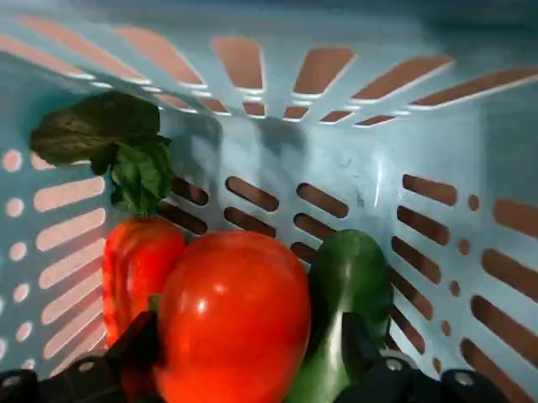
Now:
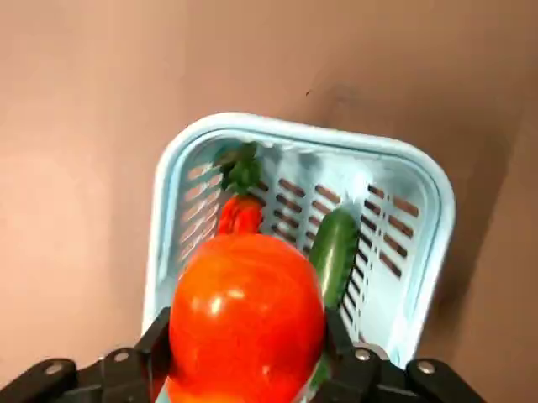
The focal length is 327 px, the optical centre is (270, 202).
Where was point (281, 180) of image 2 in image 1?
[229, 180]
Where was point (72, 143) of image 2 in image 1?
out of view
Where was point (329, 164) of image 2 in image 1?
[318, 139]
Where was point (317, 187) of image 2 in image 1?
[300, 188]
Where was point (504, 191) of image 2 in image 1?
out of view
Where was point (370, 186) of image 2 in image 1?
[407, 179]
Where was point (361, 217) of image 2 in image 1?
[394, 242]
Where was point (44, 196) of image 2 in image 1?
out of view
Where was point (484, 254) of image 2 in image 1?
out of view
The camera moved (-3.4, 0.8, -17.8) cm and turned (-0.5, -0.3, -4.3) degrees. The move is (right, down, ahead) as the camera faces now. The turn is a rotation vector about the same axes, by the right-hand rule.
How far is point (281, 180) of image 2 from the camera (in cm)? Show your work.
In image 1: (229, 180)
Lens distortion: small
Without the rotation = (229, 180) rotated by (0.5, 0.3, 4.3) degrees = (233, 174)
Parallax in x = 233 - 281 = -48 px
Pixels from centre = 233 - 270 = -37 px
Depth = (focal length × move right - pixels from centre × move ahead) / parallax = (327 × (-3.4) - (-37) × (-17.8)) / (-48) = (-1111.8 - 658.6) / (-48) = -1770.4 / (-48) = 36.9 cm
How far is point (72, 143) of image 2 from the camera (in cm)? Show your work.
In image 1: out of view, so can't triangulate
Depth by eye ≈ 35.9 cm
